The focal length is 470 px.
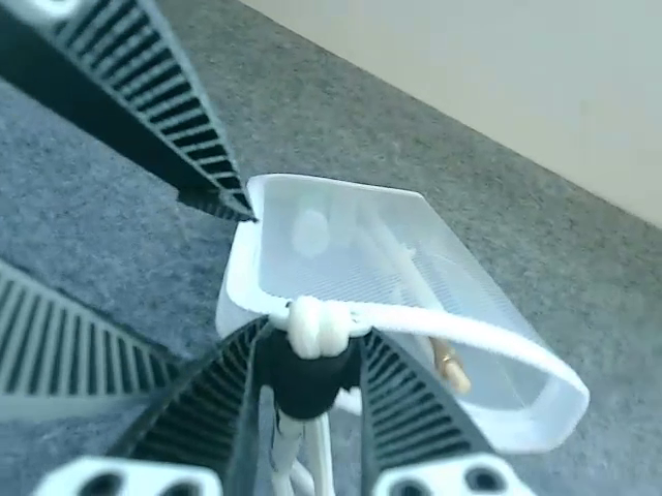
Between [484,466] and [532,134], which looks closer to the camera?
[484,466]

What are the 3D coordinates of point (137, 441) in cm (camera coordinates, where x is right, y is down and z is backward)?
(-3.5, 3.3, -8.0)

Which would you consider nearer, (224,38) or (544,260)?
(544,260)

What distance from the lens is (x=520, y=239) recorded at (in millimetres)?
411

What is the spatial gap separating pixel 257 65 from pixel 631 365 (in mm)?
446

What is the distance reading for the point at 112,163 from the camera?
1.123ft

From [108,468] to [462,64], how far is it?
17.76 inches

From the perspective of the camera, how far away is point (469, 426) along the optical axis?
0.087 metres

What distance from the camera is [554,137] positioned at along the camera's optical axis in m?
0.444

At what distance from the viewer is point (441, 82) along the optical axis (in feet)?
1.511

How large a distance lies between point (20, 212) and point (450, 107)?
0.376 m

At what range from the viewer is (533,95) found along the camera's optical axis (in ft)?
1.420

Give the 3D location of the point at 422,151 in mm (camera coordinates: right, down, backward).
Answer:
(79, -98, -470)

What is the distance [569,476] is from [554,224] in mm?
245

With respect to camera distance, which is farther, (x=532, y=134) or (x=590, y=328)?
(x=532, y=134)

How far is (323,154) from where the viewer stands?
1.387 ft

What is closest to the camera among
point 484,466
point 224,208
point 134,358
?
point 484,466

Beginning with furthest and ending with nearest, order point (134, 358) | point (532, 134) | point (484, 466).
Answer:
point (532, 134) > point (134, 358) > point (484, 466)

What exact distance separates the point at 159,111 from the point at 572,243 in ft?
1.336

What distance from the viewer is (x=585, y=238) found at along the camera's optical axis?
1.446 ft

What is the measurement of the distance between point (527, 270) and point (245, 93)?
1.016ft

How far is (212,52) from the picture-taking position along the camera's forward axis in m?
0.500

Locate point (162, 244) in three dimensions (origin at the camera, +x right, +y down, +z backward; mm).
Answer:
(-117, -3, -302)
